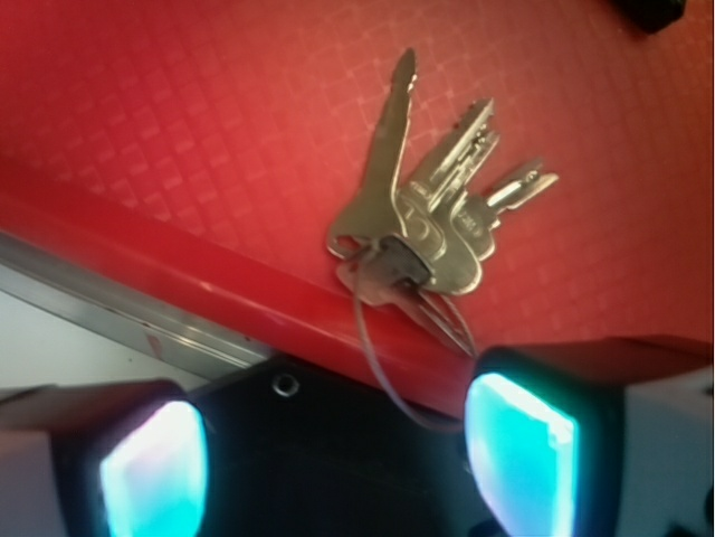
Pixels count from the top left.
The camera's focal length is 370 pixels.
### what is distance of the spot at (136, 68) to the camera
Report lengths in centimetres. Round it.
approximately 10 centimetres

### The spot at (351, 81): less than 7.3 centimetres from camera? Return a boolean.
false

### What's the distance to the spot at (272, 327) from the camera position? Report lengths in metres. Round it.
approximately 0.10 metres

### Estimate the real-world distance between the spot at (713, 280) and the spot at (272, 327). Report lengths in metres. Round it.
approximately 0.15 metres

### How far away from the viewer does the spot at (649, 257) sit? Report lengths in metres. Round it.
approximately 0.11 metres

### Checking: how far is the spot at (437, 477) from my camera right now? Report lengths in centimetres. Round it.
approximately 11 centimetres

